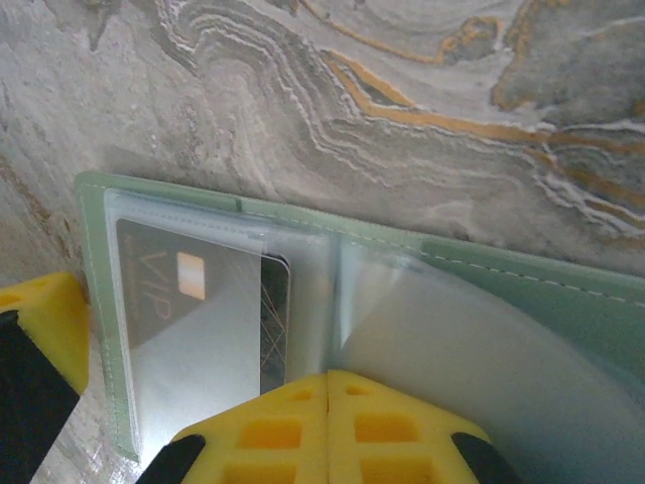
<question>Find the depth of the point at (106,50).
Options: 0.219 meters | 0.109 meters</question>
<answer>0.109 meters</answer>
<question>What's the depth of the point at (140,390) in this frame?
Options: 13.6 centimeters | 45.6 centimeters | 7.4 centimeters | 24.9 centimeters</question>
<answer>13.6 centimeters</answer>
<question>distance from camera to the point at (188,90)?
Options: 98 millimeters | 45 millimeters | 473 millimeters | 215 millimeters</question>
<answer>98 millimeters</answer>
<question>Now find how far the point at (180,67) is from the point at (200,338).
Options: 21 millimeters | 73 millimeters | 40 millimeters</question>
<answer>73 millimeters</answer>
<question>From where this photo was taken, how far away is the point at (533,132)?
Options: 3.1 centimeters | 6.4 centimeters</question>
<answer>6.4 centimeters</answer>
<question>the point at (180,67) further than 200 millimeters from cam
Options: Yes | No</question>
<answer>No</answer>
